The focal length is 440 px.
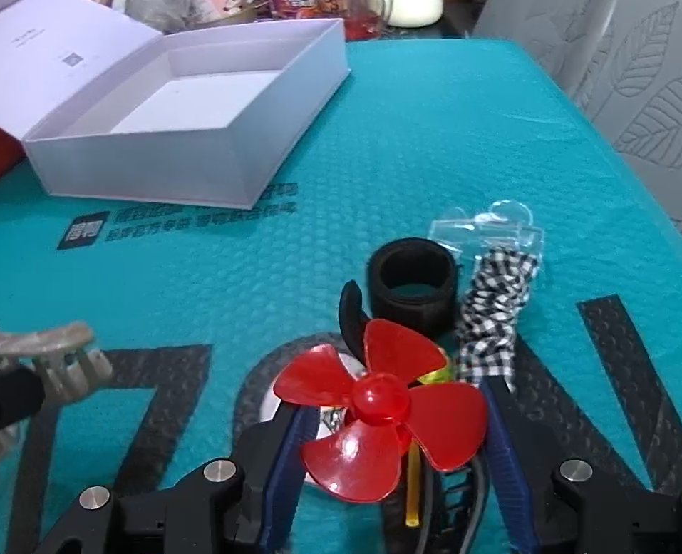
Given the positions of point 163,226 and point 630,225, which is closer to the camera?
point 630,225

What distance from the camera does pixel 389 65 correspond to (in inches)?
15.52

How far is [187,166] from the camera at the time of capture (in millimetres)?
257

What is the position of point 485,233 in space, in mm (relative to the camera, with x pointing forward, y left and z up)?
(202, -69, 21)

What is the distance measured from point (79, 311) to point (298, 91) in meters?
0.21

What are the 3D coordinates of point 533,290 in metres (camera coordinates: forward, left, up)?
(0.199, -0.093, -0.007)

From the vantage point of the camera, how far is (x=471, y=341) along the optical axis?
0.16 metres

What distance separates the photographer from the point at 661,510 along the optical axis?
2.30 inches

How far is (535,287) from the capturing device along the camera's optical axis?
20.0 centimetres

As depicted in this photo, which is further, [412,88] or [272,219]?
[412,88]

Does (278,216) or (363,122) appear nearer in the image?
(278,216)

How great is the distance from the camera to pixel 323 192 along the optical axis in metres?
0.27

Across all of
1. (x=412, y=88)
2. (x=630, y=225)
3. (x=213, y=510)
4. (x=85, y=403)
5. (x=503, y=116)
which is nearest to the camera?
(x=213, y=510)

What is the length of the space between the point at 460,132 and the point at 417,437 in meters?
0.26

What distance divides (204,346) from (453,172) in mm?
182

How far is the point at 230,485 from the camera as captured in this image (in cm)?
7.5

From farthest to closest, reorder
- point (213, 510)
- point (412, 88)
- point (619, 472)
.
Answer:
point (412, 88) → point (619, 472) → point (213, 510)

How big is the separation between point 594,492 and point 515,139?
0.901 ft

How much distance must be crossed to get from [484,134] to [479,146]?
17mm

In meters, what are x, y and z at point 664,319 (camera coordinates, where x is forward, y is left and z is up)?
(0.169, -0.154, -0.021)

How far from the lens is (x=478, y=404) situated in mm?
104

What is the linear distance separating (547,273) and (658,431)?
0.322ft

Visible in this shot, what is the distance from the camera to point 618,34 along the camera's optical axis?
363 mm
